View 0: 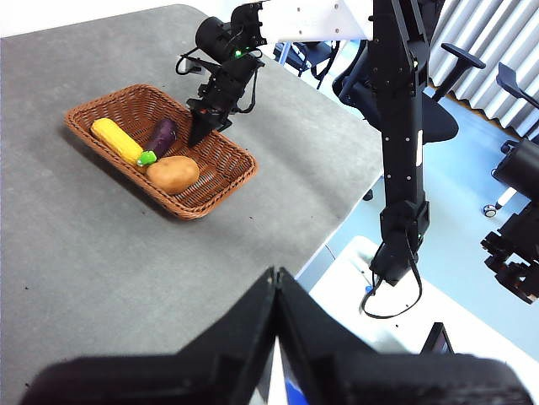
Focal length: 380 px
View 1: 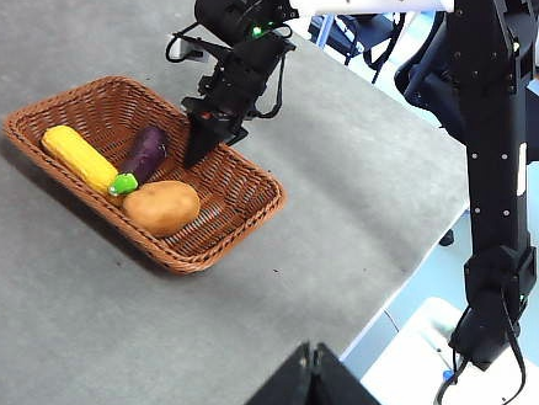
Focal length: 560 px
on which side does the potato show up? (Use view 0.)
left
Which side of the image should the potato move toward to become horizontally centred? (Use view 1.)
right
